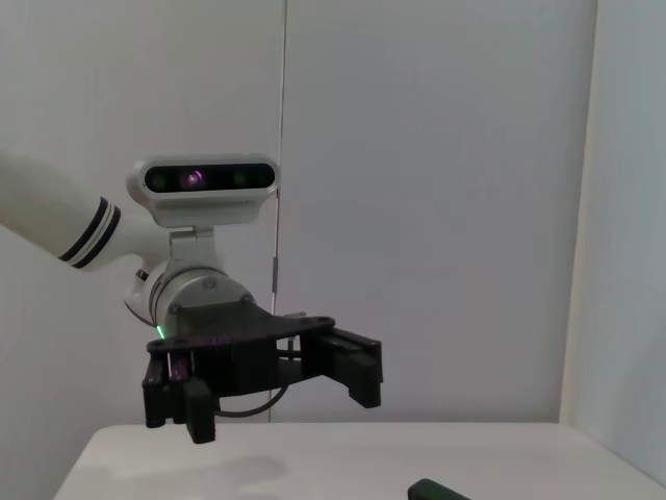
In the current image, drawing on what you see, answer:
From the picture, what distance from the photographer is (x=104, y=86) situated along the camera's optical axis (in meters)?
0.69

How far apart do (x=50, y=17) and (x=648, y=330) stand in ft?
2.28

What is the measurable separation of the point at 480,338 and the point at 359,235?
0.627 ft

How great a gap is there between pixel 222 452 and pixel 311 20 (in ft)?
1.52

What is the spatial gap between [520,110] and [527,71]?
0.04m

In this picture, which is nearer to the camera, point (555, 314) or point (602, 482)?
point (602, 482)

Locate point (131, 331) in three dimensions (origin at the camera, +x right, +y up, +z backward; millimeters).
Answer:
(-246, -94, -750)

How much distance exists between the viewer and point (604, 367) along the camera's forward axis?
0.70 meters

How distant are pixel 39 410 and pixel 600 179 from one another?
70.4 centimetres

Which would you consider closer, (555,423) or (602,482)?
(602,482)

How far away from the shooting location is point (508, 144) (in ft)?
2.42

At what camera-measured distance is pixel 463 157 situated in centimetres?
73.3

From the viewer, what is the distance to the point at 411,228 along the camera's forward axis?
740mm

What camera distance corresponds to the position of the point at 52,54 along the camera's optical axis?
682mm

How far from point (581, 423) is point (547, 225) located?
0.769 ft

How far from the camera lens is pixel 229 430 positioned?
25.90 inches

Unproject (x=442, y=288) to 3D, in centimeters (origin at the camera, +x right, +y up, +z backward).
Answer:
(12.3, -4.3, -75.0)

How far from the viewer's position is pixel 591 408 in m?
0.73

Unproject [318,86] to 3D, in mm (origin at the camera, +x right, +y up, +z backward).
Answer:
(-24, 186, -710)

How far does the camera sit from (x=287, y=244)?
29.27 inches
